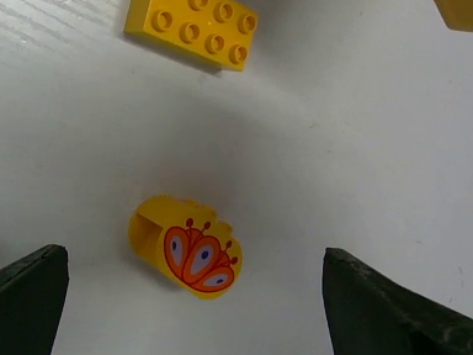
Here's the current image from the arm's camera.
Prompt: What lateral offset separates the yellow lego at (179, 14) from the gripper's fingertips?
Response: left 1.0 centimetres

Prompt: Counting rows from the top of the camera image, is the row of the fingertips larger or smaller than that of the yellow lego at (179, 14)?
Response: larger

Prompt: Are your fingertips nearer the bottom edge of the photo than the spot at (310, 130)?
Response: yes

